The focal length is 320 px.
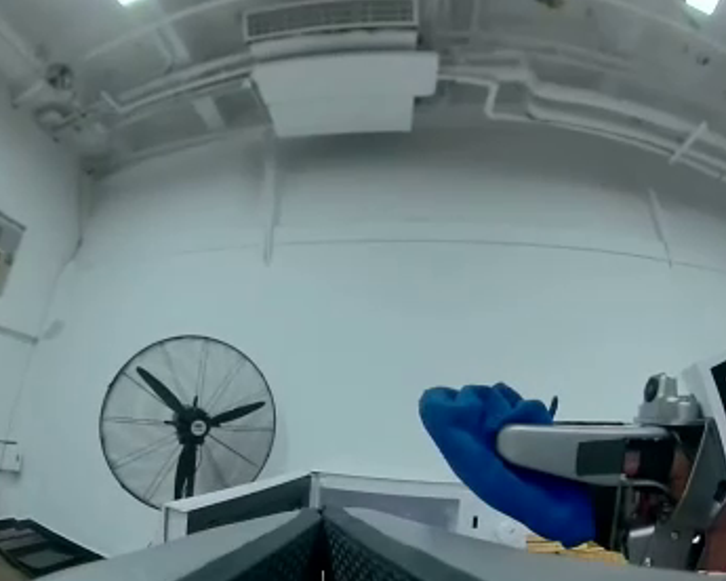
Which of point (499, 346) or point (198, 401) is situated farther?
point (499, 346)

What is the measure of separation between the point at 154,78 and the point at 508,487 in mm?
2653

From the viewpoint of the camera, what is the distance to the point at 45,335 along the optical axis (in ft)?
5.63

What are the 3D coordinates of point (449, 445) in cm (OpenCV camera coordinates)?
(6.0, 10.0, 19.4)

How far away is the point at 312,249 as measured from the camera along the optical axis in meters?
1.85

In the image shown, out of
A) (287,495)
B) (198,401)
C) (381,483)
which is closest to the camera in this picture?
(287,495)

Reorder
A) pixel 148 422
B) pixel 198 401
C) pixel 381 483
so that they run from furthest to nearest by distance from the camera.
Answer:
1. pixel 198 401
2. pixel 148 422
3. pixel 381 483

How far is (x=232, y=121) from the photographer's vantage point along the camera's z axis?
2.23 metres

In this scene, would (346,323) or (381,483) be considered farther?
(346,323)

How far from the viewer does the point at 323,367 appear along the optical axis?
5.128 ft

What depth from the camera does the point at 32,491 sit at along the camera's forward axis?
1212mm

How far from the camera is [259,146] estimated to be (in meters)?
2.24

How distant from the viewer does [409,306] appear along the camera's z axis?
1.68 meters

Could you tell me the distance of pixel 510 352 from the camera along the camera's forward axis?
155.8 cm

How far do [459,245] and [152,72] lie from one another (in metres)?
2.28

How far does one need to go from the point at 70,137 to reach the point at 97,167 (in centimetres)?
37.1

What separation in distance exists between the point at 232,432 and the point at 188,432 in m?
0.20

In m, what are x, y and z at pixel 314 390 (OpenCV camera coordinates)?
(-0.235, 0.497, 1.515)

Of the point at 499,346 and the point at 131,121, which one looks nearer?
the point at 499,346

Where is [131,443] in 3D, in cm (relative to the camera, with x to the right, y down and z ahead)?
(-89.6, 57.4, 93.8)

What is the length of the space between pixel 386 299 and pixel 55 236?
256.3 centimetres

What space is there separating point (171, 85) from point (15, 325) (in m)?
2.01

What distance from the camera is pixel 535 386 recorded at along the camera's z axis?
1.48 meters
